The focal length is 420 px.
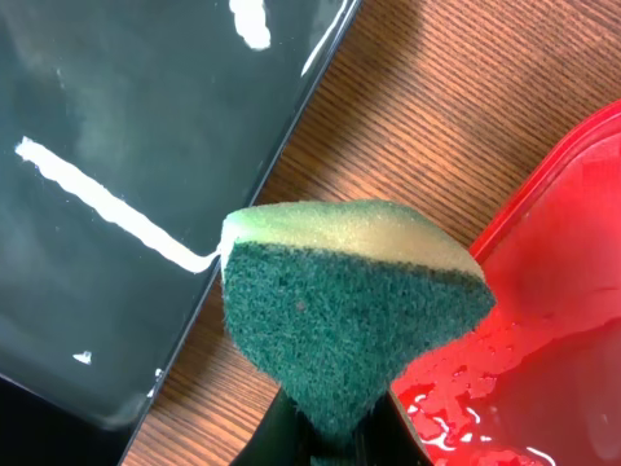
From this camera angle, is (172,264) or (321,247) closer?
(321,247)

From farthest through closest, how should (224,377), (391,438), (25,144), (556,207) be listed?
(224,377) → (25,144) → (556,207) → (391,438)

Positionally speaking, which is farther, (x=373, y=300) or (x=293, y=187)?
(x=293, y=187)

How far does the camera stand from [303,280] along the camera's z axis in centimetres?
6.6

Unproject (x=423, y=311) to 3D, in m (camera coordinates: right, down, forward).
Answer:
(0.018, 0.013, 0.067)

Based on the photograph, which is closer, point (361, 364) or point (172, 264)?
point (361, 364)

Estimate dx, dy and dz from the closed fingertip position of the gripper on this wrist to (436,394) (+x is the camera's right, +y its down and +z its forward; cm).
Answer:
(5.3, 4.0, 9.4)

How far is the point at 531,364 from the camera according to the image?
17.5 cm

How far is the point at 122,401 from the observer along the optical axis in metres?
0.224

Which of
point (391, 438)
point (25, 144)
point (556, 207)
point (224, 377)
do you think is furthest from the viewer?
point (224, 377)

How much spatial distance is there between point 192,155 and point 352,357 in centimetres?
12.8

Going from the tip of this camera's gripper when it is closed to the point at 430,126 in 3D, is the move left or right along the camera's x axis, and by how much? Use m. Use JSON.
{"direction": "right", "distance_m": 0.039}

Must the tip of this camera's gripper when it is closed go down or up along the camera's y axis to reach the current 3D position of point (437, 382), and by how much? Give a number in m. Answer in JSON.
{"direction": "down", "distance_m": 0.034}

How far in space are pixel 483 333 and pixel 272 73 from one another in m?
0.135

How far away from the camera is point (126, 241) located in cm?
19.0

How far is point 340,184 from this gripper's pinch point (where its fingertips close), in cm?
8.9

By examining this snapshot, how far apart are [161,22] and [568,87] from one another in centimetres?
14.7

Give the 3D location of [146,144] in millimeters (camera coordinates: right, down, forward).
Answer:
(-65, -36, 173)

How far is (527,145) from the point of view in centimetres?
14.9

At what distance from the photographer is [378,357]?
0.221 ft

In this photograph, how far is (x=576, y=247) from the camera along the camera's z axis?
155 mm

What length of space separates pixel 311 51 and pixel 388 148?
0.045 metres

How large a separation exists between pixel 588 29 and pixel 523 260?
3.30 inches

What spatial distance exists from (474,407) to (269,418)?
0.502 feet

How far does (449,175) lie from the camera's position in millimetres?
157

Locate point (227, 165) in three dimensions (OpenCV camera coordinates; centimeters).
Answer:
(-3.3, -2.7, 17.0)

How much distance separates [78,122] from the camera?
17.5cm
